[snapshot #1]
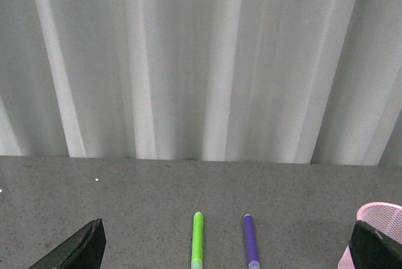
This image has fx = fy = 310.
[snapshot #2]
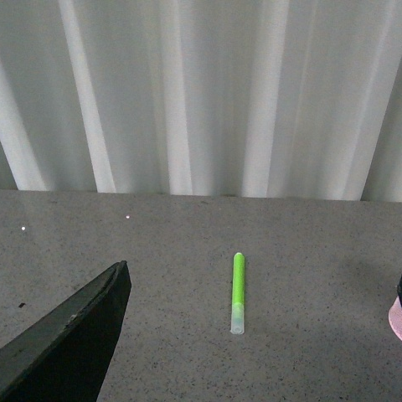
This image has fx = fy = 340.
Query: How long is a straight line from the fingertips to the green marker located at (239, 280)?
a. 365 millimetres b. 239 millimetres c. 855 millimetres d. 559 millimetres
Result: a
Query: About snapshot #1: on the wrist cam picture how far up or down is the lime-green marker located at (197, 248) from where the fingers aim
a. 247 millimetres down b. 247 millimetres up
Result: a
